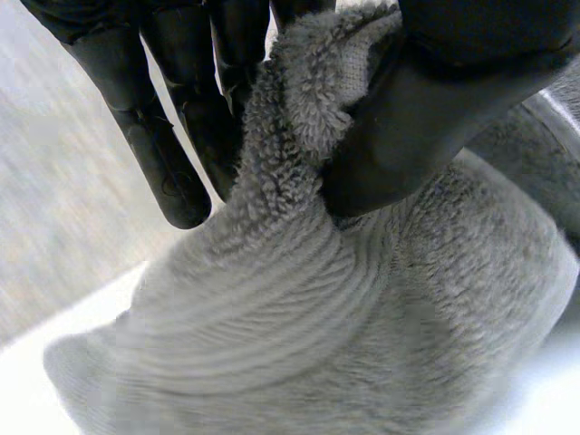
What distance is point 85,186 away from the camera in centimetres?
52.4

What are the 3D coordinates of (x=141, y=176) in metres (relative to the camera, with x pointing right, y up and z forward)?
(-0.239, 0.071, 0.569)

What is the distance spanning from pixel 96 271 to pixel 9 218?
132mm

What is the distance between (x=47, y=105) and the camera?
0.492 meters

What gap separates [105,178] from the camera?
0.539 meters

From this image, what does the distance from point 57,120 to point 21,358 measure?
320 mm

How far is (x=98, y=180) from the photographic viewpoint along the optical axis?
53.3 centimetres

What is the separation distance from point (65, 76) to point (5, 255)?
0.261 m

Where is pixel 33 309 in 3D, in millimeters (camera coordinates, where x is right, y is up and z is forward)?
(-362, -125, 496)

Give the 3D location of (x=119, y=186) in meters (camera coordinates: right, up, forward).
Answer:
(-0.267, 0.053, 0.551)

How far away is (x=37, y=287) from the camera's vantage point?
1.632ft

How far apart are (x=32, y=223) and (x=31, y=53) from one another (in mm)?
231

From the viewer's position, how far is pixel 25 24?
474mm

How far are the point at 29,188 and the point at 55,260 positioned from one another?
10.7cm

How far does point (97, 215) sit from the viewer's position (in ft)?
1.758

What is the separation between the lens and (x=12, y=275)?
481 millimetres

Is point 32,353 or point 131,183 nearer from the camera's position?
point 32,353

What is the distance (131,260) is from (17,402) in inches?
9.35

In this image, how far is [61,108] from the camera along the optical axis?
1.644 ft
